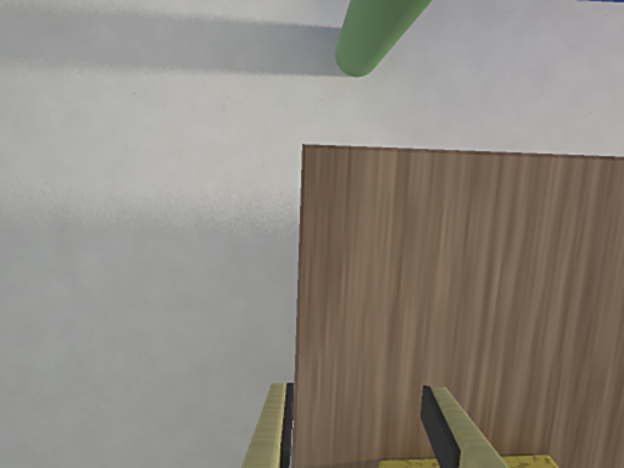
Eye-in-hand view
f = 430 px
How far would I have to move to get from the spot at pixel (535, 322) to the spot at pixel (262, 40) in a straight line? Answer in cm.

77.8 cm

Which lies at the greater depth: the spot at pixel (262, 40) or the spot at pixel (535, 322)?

The spot at pixel (262, 40)

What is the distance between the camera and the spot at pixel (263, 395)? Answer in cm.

98.2 cm

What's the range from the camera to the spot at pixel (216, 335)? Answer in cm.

95.3 cm

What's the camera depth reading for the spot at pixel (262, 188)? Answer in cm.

89.4 cm

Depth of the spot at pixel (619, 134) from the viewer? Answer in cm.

89.0 cm

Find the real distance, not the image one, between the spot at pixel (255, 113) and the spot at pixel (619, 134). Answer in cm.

75.9 cm

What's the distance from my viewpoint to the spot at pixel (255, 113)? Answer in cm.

86.6 cm

